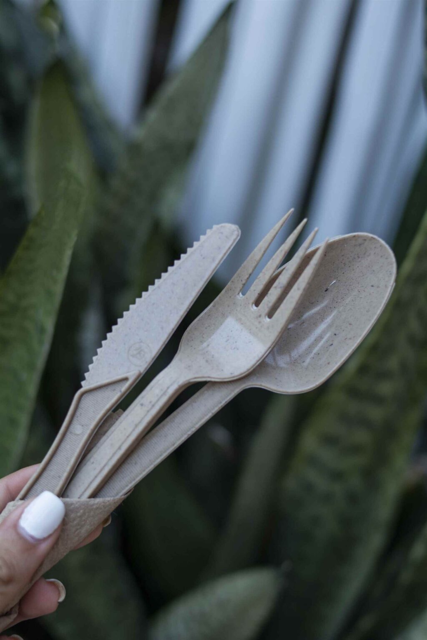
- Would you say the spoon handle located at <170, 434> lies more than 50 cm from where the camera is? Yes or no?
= no
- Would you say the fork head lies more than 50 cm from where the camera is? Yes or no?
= no
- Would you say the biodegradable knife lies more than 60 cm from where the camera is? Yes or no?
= no
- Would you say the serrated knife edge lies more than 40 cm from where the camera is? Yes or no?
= no
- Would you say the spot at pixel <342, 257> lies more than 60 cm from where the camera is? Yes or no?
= no
